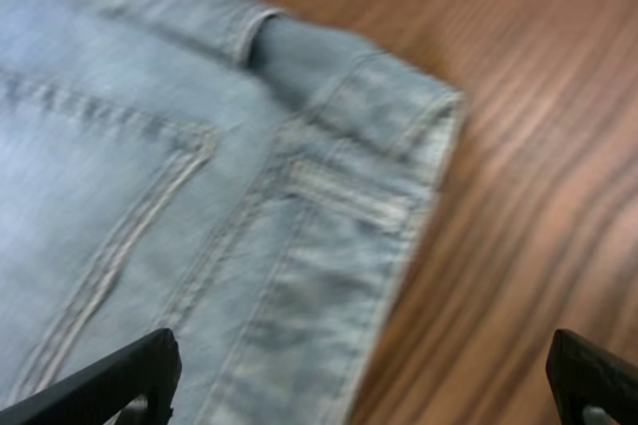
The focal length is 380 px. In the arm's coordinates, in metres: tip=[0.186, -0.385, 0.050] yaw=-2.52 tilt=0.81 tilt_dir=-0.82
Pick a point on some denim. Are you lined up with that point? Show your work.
Denim: at (280, 204)
Spot straight below the gripper: (385, 350)
Offset right in the image ≈ -0.048 m
Offset up in the image ≈ 0.062 m
Image right, in the arm's axes = (cos(yaw), sin(yaw)) = (cos(-2.52), sin(-2.52)) = (-0.813, -0.582)
Image up, in the arm's axes = (-sin(yaw), cos(yaw)) = (0.582, -0.813)
Move = offset right × image right + offset up × image up = -0.048 × (-0.813, -0.582) + 0.062 × (0.582, -0.813) = (0.075, -0.022) m
New position = tip + move = (0.186, -0.385) + (0.075, -0.022) = (0.261, -0.407) m
Length of the move = √(0.075² + (-0.022)²) = 0.078 m
Lined up (within 0.02 m)? 0.078 ≥ 0.02, so no
